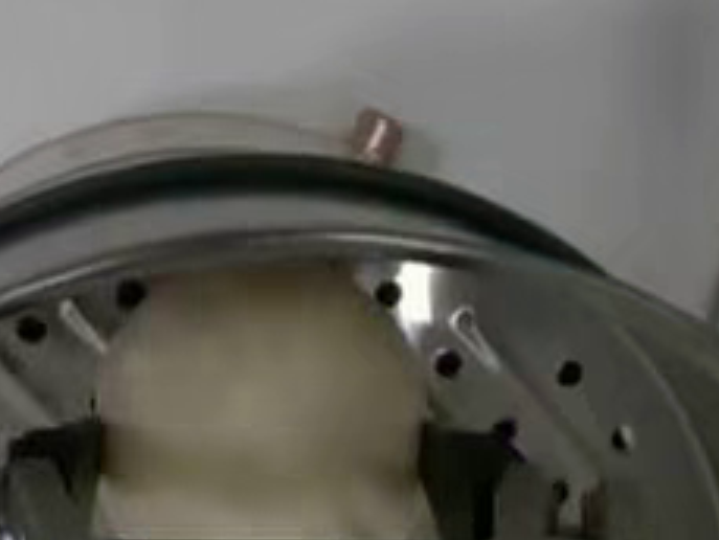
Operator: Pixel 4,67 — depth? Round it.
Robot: 35 centimetres.
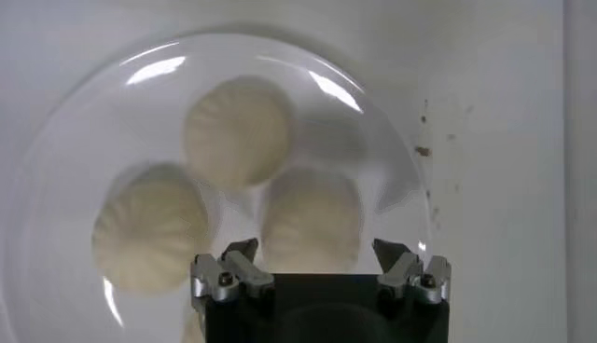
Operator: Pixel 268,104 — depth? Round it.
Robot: 24 centimetres.
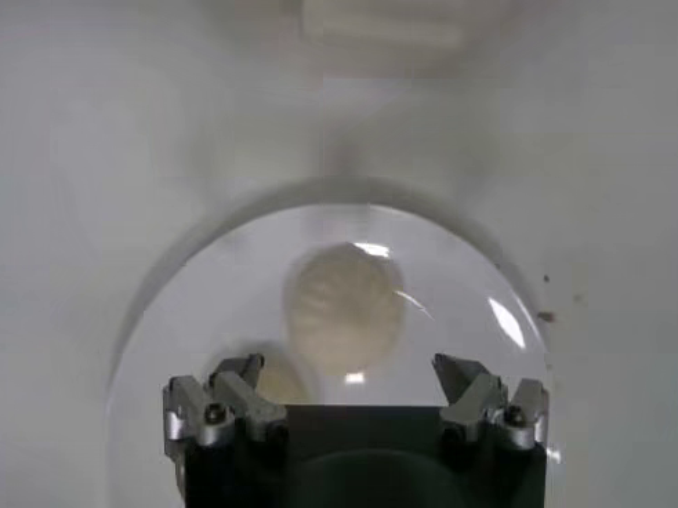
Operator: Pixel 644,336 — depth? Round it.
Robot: 35 centimetres.
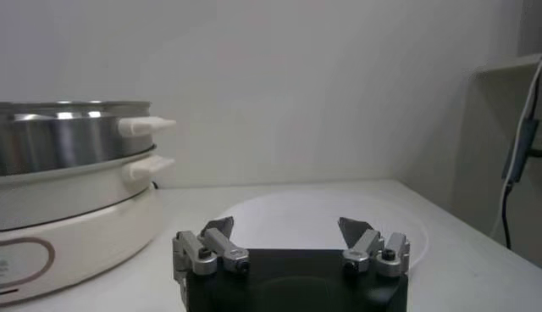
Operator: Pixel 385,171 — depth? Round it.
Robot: 74 centimetres.
